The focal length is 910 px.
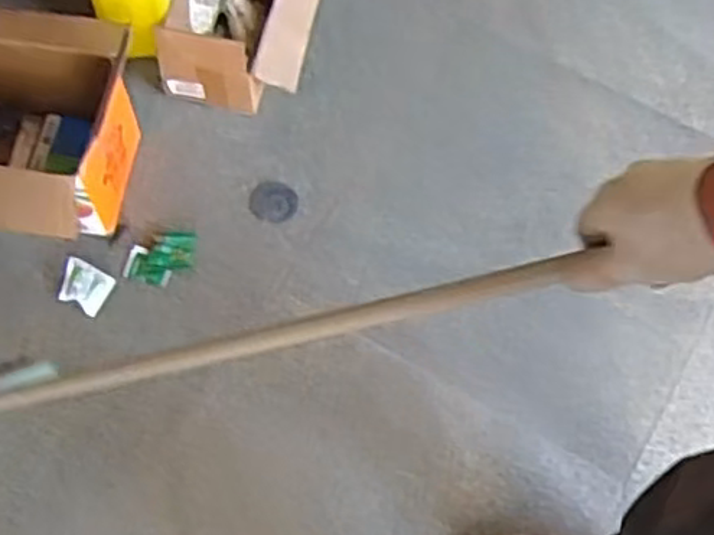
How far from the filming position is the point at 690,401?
52.71 inches

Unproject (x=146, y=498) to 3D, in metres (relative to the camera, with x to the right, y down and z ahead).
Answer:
(-0.292, 0.320, 1.220)

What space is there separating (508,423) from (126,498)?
1.805ft

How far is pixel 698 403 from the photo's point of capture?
1.340 metres

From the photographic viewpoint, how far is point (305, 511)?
1.235 meters

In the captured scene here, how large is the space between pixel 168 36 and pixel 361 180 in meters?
0.372

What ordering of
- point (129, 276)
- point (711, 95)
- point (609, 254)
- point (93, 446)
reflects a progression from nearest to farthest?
point (609, 254), point (93, 446), point (129, 276), point (711, 95)

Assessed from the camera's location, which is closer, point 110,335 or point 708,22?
point 110,335

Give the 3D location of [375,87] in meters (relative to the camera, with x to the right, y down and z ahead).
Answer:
(0.029, -0.301, 1.548)

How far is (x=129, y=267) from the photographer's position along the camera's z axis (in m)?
1.368

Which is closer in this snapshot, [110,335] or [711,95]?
[110,335]

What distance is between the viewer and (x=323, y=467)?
49.39 inches

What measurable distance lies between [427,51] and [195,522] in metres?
0.884

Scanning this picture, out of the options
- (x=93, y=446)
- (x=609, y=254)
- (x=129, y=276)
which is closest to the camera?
(x=609, y=254)

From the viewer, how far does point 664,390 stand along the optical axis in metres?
1.347

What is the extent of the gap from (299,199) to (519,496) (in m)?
0.561

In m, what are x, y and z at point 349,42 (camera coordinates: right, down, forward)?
(-0.015, -0.385, 1.587)

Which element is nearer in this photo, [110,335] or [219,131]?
[110,335]

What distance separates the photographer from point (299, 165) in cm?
147.2

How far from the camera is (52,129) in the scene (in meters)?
1.440

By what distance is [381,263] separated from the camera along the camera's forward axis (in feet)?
4.638

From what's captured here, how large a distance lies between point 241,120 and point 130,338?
41.5 centimetres

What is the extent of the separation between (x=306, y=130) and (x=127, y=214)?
1.066 ft
